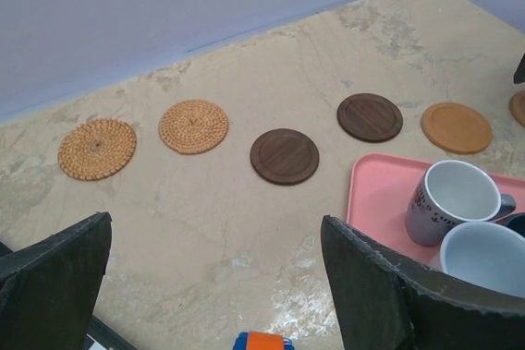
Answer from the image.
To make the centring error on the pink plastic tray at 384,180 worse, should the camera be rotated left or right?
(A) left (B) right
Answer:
(A) left
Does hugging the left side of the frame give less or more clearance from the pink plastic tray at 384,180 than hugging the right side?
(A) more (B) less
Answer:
(A) more
